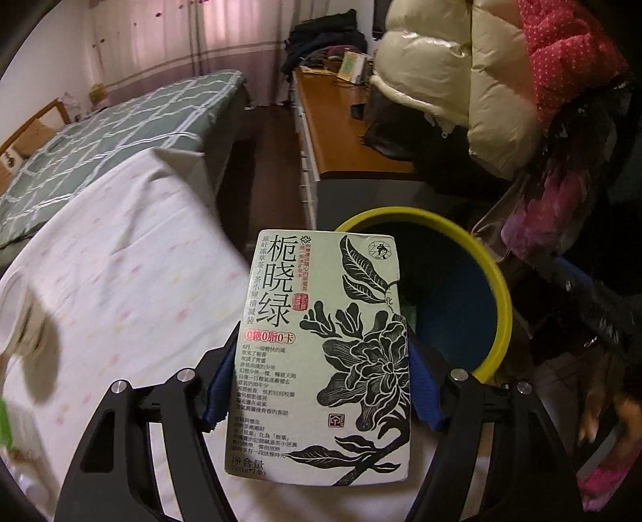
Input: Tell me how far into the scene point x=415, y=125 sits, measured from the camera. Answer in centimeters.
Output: About 52 centimeters from the camera.
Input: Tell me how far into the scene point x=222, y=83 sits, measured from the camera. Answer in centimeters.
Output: About 118 centimeters from the camera.
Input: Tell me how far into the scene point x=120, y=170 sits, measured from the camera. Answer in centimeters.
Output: About 23 centimeters from the camera.
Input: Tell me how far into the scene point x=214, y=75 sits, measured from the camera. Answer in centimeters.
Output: About 135 centimeters from the camera.
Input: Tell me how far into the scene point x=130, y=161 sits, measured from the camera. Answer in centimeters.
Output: About 24 centimeters from the camera.
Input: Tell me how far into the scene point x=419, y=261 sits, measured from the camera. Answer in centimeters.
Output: About 35 centimeters from the camera.
